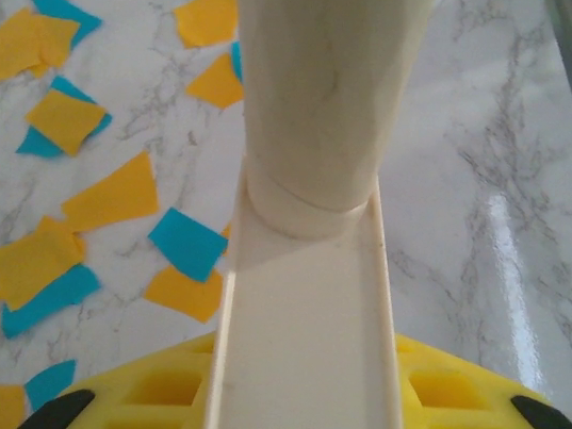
What distance is the surface at (x=286, y=230) from the camera at (mm)? -> 80
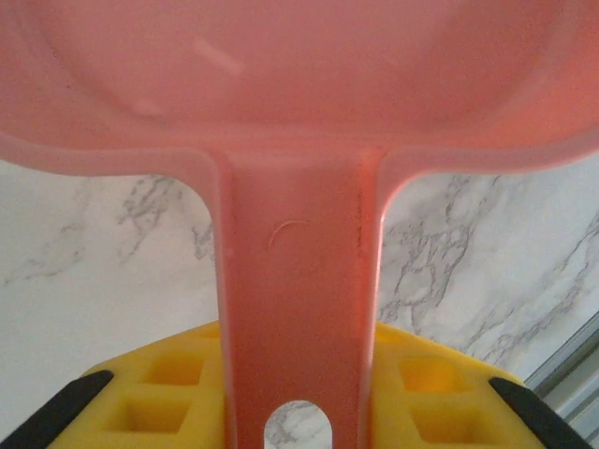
What distance is the surface at (x=129, y=245) from the camera at (mm)? -> 137
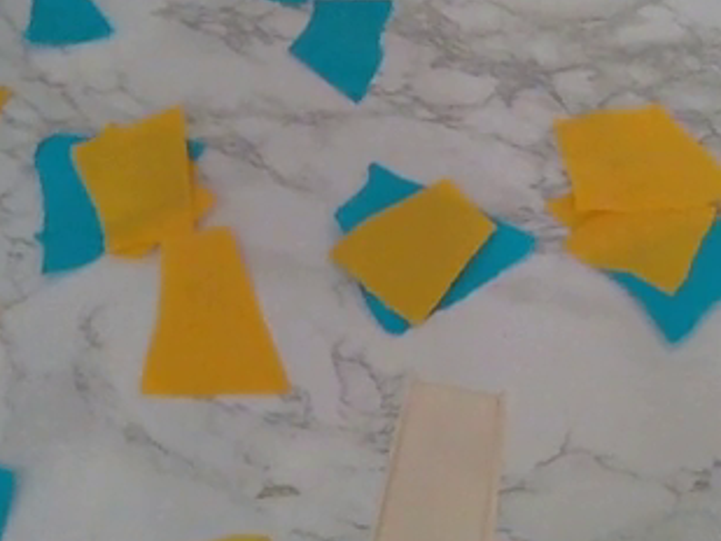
What distance is the surface at (x=334, y=152) from the camera at (mm)? -> 412
